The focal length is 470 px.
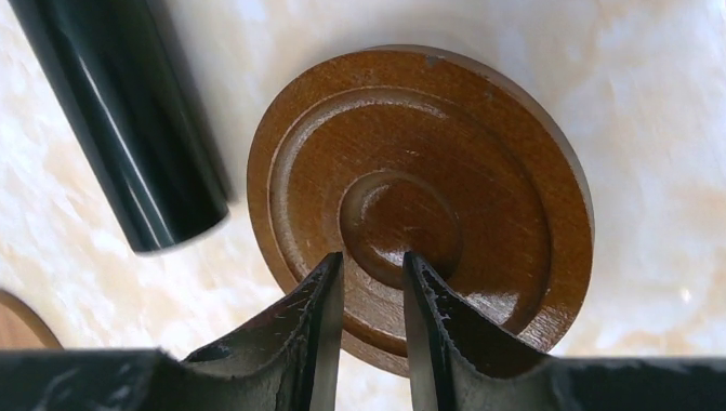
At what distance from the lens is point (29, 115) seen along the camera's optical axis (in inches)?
8.70

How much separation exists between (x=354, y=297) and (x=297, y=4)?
96mm

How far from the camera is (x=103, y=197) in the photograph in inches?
8.71

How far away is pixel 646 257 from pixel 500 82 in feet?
0.199

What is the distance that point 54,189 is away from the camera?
238 millimetres

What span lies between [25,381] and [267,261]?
5.64 inches

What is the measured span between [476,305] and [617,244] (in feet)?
0.142

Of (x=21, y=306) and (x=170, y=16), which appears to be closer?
(x=170, y=16)

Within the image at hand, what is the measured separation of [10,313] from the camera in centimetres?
30.7

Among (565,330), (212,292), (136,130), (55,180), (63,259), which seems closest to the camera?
(565,330)

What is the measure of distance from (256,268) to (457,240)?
9.2 cm

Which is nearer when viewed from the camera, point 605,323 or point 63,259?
point 605,323

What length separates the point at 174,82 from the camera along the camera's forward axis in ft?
0.519

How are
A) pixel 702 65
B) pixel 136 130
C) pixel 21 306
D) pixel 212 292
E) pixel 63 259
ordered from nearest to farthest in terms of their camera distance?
pixel 702 65 < pixel 136 130 < pixel 212 292 < pixel 63 259 < pixel 21 306

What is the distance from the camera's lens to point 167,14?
16.0cm

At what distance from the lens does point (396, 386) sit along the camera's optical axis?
0.184 meters

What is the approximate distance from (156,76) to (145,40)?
1.1 cm

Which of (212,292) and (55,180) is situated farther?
(55,180)

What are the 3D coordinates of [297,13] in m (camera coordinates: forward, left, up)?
(0.138, 0.019, 0.057)

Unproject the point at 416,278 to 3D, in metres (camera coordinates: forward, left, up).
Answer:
(0.118, -0.014, -0.018)

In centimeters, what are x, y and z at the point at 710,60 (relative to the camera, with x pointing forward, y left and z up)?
(9.6, -7.6, 3.2)

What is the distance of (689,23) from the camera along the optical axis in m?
0.096

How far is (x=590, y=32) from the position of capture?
4.14 inches
